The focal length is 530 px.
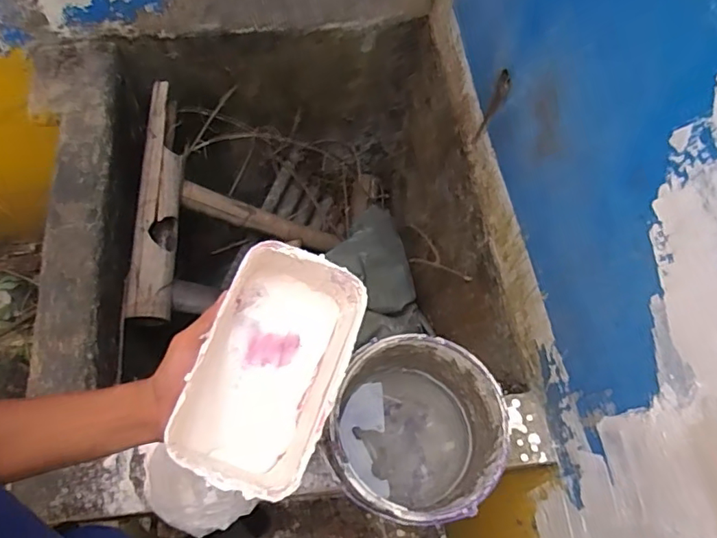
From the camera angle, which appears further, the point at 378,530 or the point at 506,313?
the point at 378,530

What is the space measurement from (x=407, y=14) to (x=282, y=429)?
3.042ft

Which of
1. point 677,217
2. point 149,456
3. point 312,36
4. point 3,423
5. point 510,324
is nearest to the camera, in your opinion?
point 3,423

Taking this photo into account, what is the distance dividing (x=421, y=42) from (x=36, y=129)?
3.120ft

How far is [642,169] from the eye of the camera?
505mm

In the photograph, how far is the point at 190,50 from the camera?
106.2 cm

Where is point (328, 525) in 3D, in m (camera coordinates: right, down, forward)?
(-0.076, 0.645, 1.327)

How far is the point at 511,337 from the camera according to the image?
2.799 ft

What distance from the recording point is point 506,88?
794mm

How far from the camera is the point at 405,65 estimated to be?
123.9cm

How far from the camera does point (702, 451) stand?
18.48 inches

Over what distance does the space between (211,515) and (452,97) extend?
2.643 ft

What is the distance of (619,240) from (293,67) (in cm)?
84.7

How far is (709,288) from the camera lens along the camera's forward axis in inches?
17.39

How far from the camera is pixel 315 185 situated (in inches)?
58.40

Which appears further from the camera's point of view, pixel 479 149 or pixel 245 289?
pixel 479 149

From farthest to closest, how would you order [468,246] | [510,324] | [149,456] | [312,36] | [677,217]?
[312,36], [468,246], [510,324], [149,456], [677,217]

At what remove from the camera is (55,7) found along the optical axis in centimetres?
92.5

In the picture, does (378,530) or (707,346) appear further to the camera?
(378,530)

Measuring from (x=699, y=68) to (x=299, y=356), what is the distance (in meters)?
0.405

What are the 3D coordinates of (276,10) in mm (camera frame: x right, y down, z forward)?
(-161, -505, 1023)

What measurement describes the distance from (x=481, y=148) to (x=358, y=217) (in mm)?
680

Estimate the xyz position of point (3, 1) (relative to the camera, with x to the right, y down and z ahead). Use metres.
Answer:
(-0.627, -0.472, 0.892)
